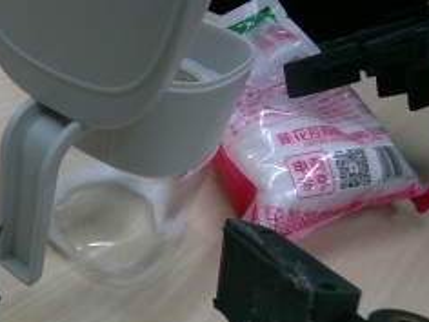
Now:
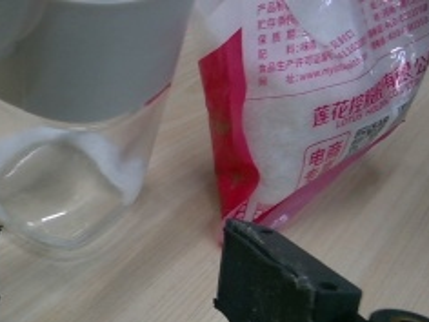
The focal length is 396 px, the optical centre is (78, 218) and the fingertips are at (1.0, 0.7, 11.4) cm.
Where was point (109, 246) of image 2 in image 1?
[161, 275]
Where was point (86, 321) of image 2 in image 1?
out of view
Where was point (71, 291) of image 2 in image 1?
[128, 315]
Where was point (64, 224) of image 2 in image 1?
[118, 255]
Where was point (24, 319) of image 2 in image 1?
out of view
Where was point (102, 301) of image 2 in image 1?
out of view
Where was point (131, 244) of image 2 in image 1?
[179, 275]
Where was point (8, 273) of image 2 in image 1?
[73, 297]
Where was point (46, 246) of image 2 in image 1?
[104, 274]
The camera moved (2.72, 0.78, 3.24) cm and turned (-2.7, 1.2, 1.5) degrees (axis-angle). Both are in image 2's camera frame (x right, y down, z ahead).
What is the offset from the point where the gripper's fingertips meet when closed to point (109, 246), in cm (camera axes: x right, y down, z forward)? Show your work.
Same point in image 1: (161, 275)
Lens distortion: small
Without the rotation = (161, 275) rotated by (2.7, -1.2, -1.5) degrees = (153, 254)
Parallax in x = 153 - 109 = 44 px
Pixels from centre = 153 - 78 = 75 px
Depth = (focal length * move right - pixels from centre * move ahead) / parallax = (396 * 2.72 - 75 * 3.24) / 44 = (1077.12 - 243) / 44 = 834.12 / 44 = 19.0 cm
Right of the camera = (x - centre x) * depth / focal length = (109 - 78) * 19.0 / 396 = 1.5 cm
Down from the camera = (y - centre y) * depth / focal length = (246 - 218) * 19.0 / 396 = 1.3 cm
From the fingertips = (right, down, depth) - fingertips = (1.5, 1.3, 19.0) - (1.0, 0.7, 11.4) = (0.5, 0.6, 7.6) cm
Between the fingers? no
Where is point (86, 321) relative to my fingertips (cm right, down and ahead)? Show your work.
Same point in image 1: out of view, so can't triangulate
Estimated depth ~ 17.0 cm
Right of the camera = (x - centre x) * depth / focal length = (86 - 78) * 17.0 / 396 = 0.3 cm
Down from the camera = (y - centre y) * depth / focal length = (321 - 218) * 17.0 / 396 = 4.4 cm
From the fingertips = (right, down, depth) - fingertips = (0.3, 4.4, 17.0) - (1.0, 0.7, 11.4) = (-0.7, 3.7, 5.6) cm
Between the fingers? no
